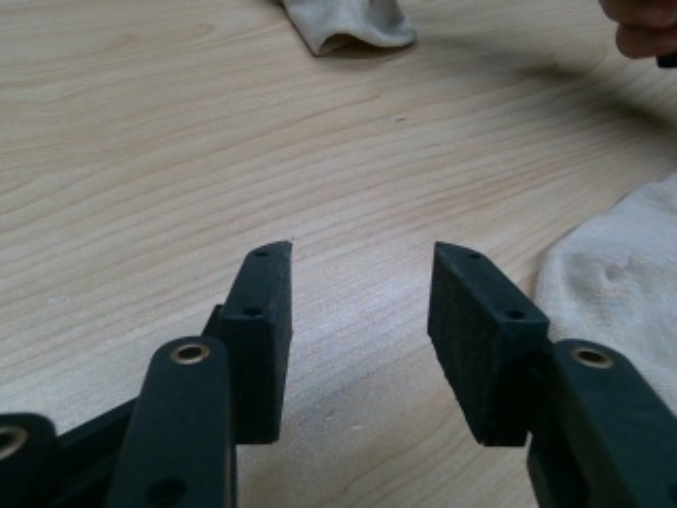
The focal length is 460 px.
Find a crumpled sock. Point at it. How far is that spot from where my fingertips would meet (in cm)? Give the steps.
Where the fingertips would meet: at (356, 284), depth: about 11.4 cm
Crumpled sock: at (350, 24), depth: about 23.0 cm
Ahead = object depth - fingertip depth = 23.0 - 11.4 = 11.6 cm
Right of the fingertips: about 0.7 cm
Down from the fingertips: about -12.3 cm
Distance = sqrt(ahead^2 + right^2 + down^2) = sqrt(11.6^2 + 0.7^2 + (-12.3)^2) = 16.9 cm
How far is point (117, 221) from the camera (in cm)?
15.9
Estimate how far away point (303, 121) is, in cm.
20.8
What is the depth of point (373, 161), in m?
0.195
